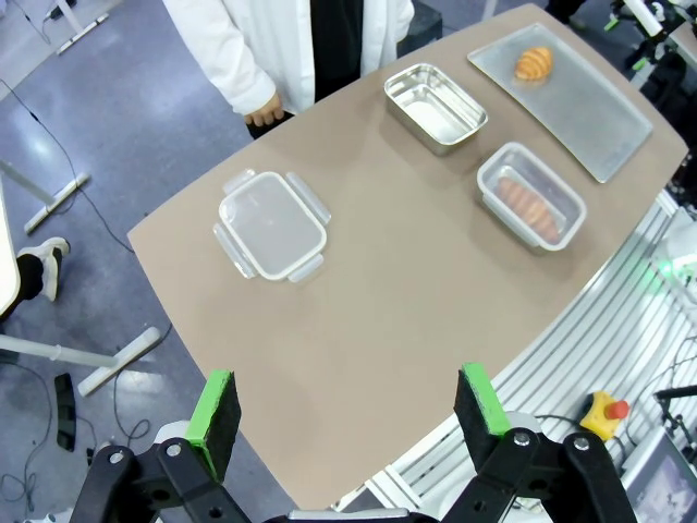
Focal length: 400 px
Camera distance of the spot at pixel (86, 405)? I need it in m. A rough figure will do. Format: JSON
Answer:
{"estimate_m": 1.4}
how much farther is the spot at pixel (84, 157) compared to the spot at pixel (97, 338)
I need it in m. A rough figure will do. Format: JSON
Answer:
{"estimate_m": 0.3}
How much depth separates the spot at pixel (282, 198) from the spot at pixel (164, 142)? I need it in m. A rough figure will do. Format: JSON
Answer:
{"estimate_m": 1.1}
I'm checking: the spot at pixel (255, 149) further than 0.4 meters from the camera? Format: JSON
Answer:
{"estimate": true}
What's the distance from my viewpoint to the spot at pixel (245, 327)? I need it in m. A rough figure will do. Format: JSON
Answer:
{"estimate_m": 0.6}
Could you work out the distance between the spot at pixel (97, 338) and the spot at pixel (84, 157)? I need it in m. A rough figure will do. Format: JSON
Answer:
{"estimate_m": 1.0}
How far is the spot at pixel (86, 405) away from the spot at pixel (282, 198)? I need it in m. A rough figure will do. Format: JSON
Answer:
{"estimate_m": 1.4}
